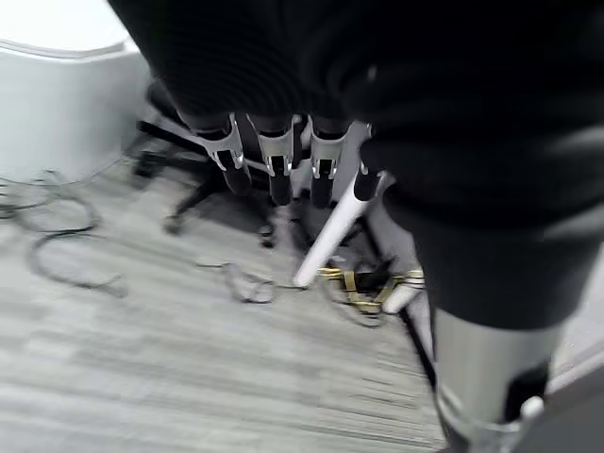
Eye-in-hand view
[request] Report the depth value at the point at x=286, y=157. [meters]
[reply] ~0.167 meters
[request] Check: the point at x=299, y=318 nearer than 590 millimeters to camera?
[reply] no
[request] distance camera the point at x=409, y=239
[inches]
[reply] ~45.6 inches
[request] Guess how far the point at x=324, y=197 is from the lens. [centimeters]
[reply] ~19.1 centimeters
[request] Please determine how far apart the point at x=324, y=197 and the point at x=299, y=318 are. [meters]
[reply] ~0.684 meters
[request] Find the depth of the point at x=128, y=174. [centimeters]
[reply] ~97.5 centimeters
